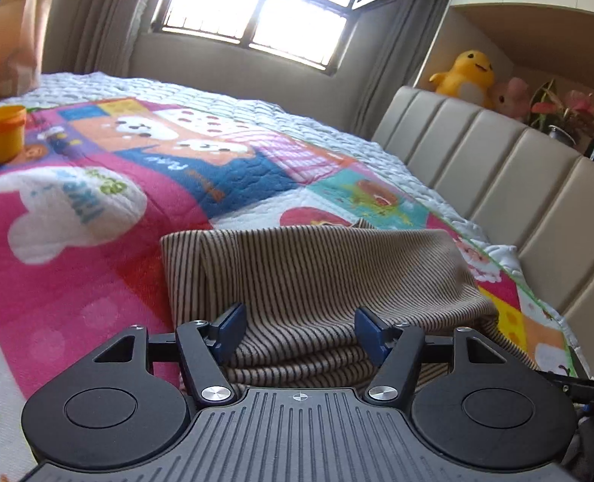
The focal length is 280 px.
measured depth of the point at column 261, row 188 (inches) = 13
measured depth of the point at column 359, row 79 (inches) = 70
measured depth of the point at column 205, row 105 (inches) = 28
